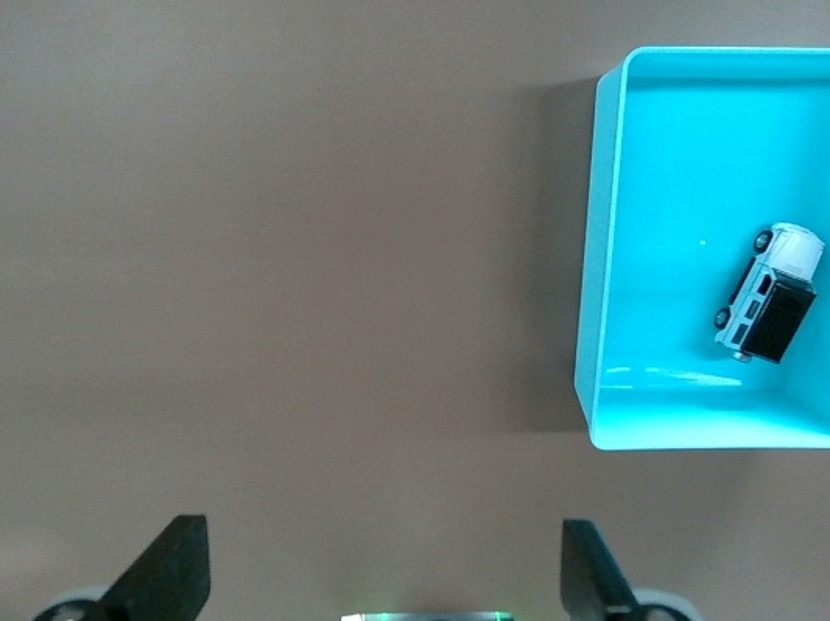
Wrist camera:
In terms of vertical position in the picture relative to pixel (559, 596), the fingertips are further up.
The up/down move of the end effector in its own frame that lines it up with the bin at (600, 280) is 49 millimetres up.
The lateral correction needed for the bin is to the right.
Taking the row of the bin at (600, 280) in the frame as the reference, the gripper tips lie below it.
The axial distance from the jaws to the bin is 323 millimetres.
